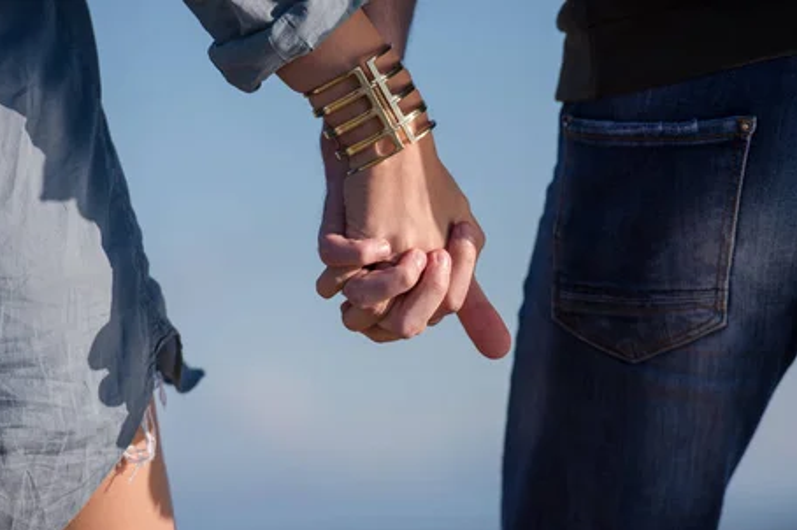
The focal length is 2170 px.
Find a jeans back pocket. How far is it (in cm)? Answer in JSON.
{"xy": [646, 230], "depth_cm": 145.7}
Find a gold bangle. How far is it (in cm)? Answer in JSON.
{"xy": [376, 111], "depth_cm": 132.9}
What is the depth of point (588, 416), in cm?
150.5
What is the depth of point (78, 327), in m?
1.215
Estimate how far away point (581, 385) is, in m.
1.504
